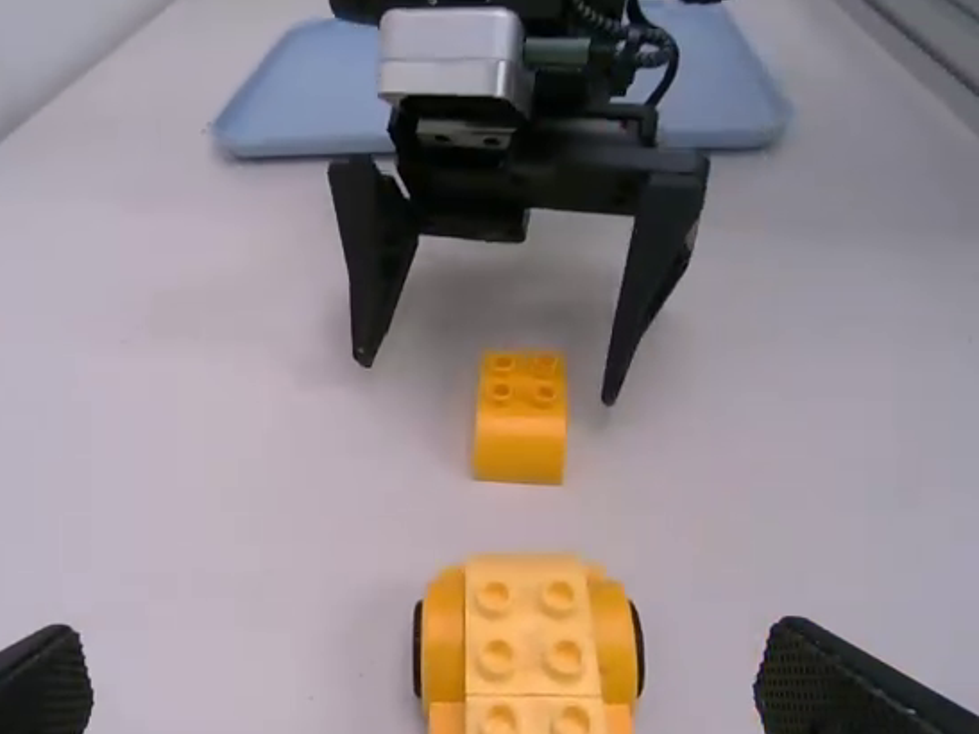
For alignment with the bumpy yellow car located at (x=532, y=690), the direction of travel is right.
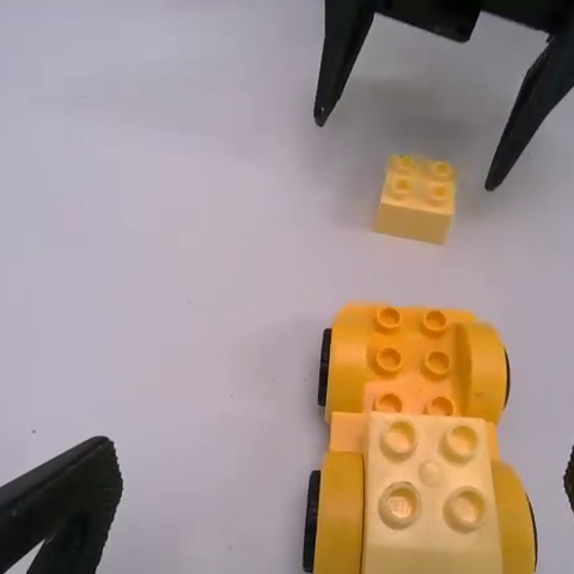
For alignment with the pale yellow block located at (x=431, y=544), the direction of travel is right.
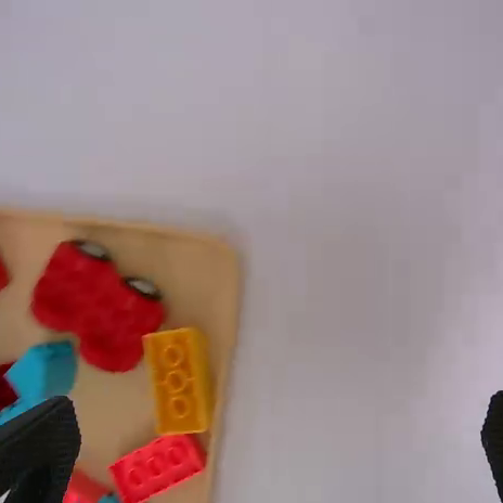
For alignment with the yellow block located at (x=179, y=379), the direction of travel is left.
